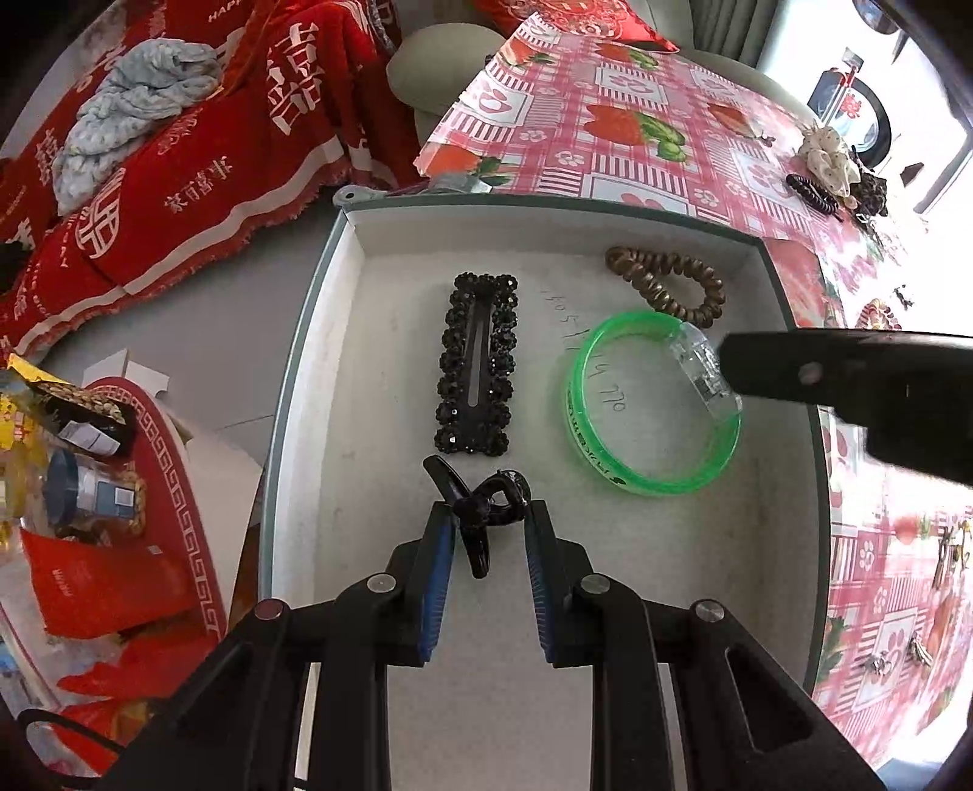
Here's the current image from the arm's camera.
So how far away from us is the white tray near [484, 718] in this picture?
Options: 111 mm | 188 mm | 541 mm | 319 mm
111 mm
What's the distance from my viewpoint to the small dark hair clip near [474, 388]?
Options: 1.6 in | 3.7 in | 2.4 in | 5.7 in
5.7 in
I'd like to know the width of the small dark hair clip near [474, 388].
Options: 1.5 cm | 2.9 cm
2.9 cm
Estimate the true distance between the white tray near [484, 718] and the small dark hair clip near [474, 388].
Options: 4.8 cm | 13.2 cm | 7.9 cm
13.2 cm
